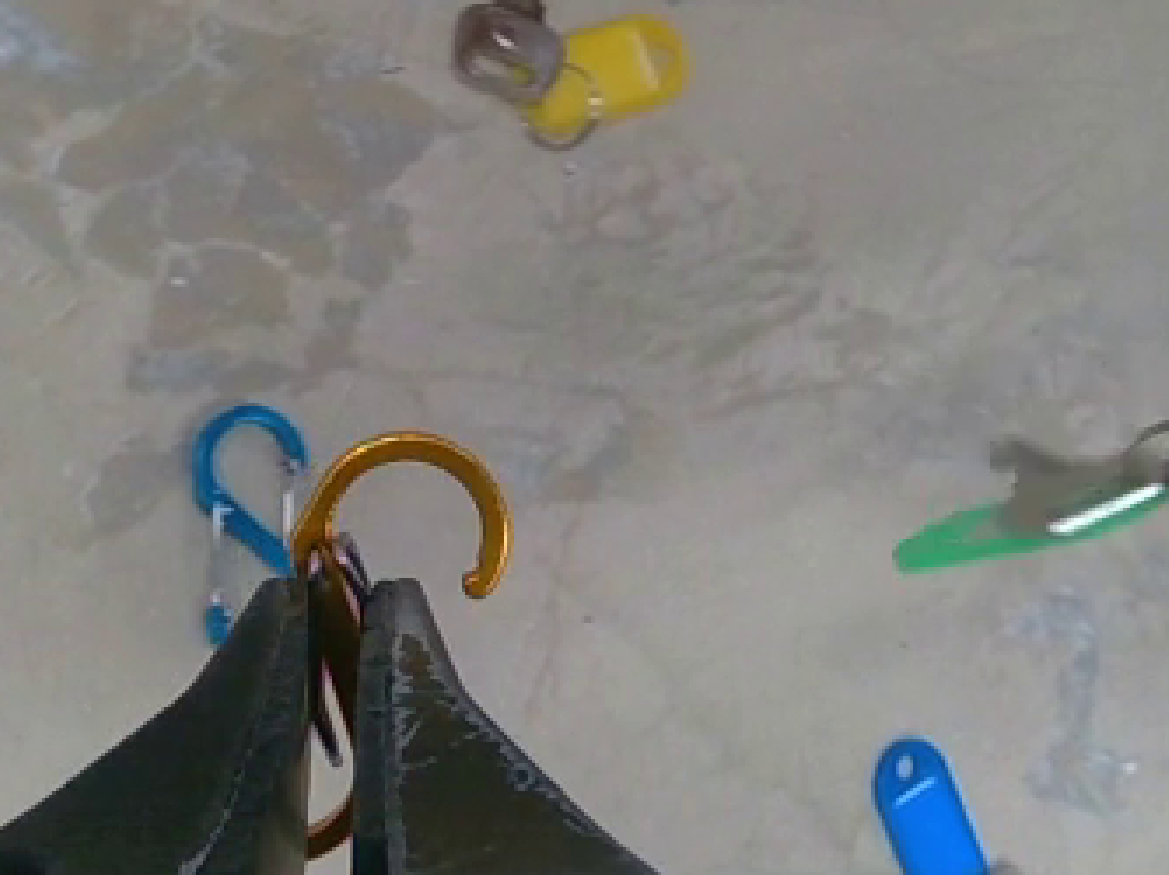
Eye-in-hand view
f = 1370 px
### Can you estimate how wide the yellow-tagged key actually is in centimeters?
2.1cm.

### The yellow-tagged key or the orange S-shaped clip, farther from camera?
The yellow-tagged key.

